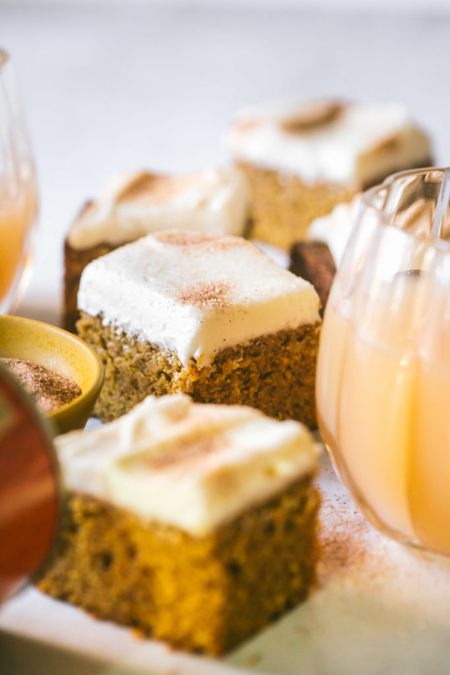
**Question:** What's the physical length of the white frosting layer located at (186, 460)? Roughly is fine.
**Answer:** 7 centimetres

